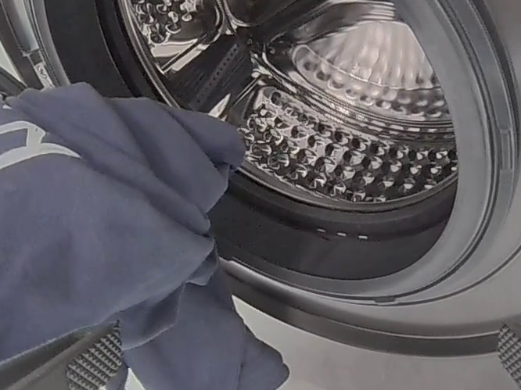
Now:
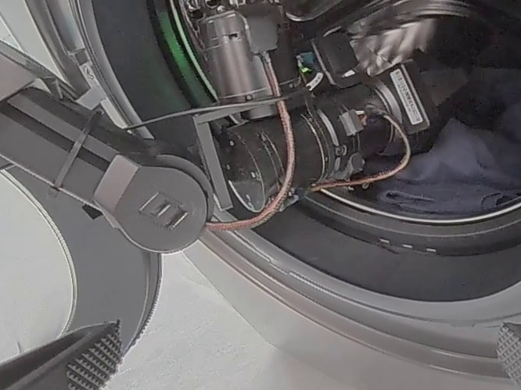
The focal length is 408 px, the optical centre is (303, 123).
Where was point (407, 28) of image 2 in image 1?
[351, 31]
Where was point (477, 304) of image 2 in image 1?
[392, 280]
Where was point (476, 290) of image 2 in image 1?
[390, 267]
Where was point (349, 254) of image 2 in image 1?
[286, 241]
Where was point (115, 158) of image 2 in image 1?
moved
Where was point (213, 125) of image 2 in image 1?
moved
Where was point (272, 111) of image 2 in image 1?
moved
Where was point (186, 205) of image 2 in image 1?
moved
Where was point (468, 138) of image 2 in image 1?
moved
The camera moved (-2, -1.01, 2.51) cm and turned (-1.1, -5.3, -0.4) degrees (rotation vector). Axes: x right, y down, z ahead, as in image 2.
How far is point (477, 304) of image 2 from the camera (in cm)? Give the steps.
Same point in image 1: (392, 280)
Lens distortion: too large to triangulate
Depth ≈ 20.9 cm
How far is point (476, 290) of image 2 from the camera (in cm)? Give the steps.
Same point in image 1: (390, 267)
Lens distortion: too large to triangulate
Depth ≈ 21.6 cm
